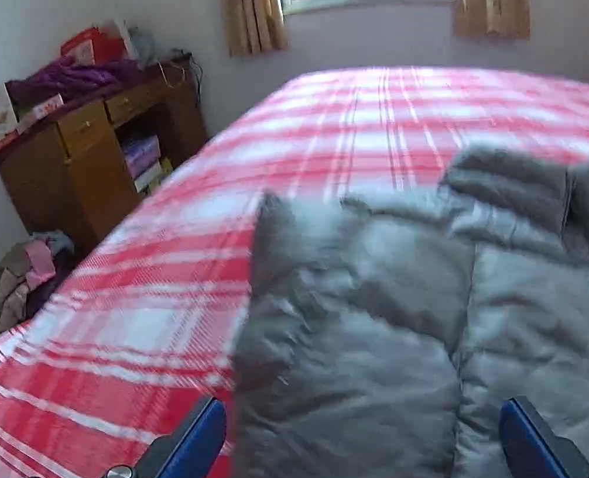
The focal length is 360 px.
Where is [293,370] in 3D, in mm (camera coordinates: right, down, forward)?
(-1, 47, 125)

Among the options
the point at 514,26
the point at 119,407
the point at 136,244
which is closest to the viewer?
the point at 119,407

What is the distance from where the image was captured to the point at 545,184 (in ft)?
0.787

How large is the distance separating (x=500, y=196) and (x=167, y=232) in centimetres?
32.9

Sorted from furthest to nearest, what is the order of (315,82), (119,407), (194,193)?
1. (315,82)
2. (194,193)
3. (119,407)

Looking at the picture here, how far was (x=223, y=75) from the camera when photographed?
202.8cm

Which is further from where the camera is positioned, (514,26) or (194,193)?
(514,26)

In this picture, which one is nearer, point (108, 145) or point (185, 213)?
point (185, 213)

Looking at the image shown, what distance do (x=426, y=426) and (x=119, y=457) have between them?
0.588 ft

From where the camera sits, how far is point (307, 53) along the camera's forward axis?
1.863 meters

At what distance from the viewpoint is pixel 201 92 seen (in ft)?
6.960

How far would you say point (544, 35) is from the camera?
138.3 centimetres

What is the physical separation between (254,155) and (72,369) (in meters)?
0.375

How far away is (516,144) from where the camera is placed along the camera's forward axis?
41.8 cm

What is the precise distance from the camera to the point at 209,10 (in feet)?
5.934

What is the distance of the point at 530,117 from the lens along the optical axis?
523 millimetres

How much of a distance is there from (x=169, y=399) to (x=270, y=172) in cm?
30.8

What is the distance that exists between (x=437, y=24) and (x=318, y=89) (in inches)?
47.77

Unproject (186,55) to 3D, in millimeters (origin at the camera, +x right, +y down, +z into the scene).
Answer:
(-688, -1115, 1919)

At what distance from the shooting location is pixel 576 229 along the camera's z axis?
0.228 m

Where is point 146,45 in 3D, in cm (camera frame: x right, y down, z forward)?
(-98.9, -125.1, 193.1)

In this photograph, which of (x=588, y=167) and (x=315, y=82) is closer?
(x=588, y=167)

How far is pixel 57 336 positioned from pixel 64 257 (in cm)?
133.1
